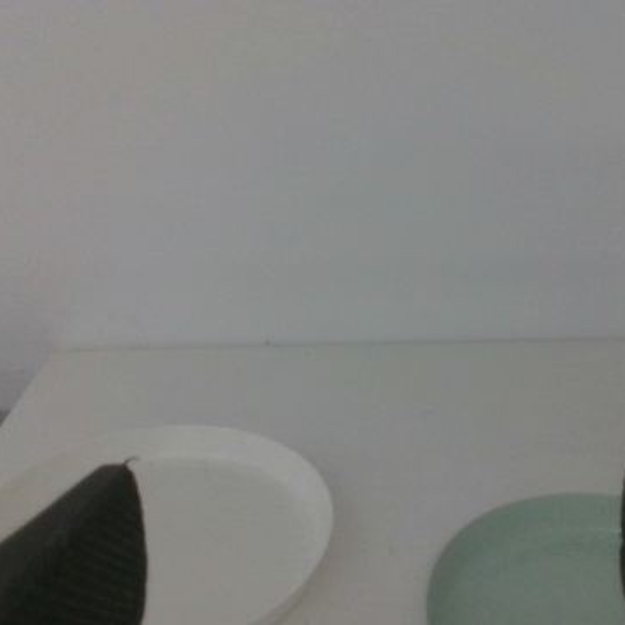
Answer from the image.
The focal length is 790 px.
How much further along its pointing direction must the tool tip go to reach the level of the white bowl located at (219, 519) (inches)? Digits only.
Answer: 11.0
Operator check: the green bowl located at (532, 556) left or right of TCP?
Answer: right
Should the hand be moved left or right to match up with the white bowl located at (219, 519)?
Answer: left
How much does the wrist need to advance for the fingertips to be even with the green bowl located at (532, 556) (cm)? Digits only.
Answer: 24.8
